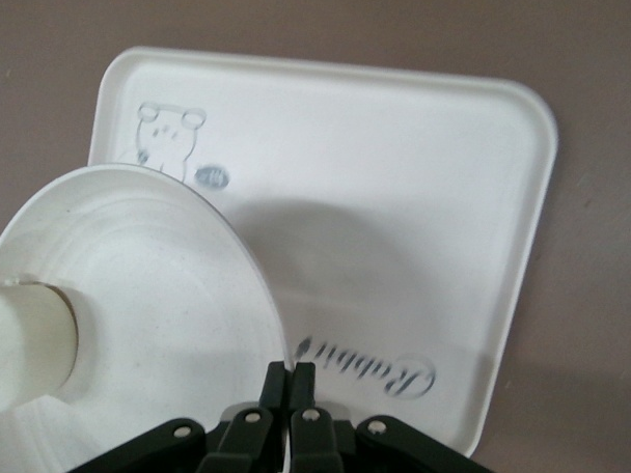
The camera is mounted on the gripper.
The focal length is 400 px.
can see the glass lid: No.
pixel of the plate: (160, 299)
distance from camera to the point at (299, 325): 25.7 cm.
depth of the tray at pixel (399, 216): 23.5 cm.
